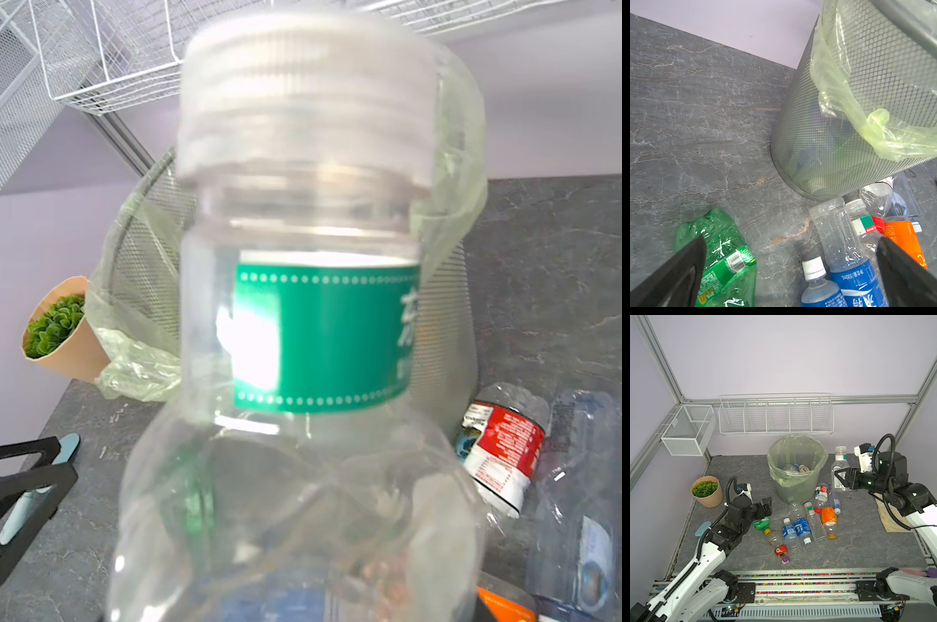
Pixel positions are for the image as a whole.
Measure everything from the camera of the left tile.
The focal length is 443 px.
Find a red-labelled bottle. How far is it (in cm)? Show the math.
Location: (501, 446)
Edges: (481, 498), (517, 385)
Size in the image = sqrt((517 - 481)**2 + (498 - 385)**2) = 119 px
True size ~ 9.3 cm
Distance from the camera = focal length * true size / size in the image = 443 * 9.3 / 119 = 34.6 cm
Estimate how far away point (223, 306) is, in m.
0.067
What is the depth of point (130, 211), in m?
0.358
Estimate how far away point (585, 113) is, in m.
0.467
